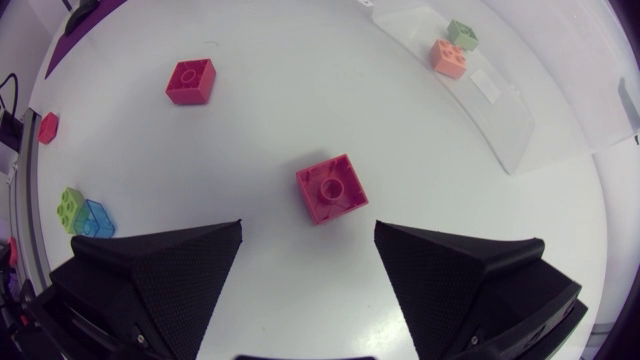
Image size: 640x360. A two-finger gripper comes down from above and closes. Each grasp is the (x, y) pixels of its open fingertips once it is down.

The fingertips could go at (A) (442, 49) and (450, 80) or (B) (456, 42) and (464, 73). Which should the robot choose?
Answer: A

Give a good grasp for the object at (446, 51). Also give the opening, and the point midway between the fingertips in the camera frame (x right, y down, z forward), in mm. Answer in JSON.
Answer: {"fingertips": [[426, 37], [443, 86]], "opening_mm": 73, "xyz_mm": [126, -110, 187]}

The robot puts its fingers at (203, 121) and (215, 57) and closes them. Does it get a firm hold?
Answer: Yes

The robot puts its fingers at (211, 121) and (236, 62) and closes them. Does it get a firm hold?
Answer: No

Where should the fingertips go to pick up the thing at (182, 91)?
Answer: [[176, 128], [192, 58]]

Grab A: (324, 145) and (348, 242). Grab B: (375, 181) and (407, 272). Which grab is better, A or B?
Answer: A

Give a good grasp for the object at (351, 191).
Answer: [[287, 210], [366, 178]]

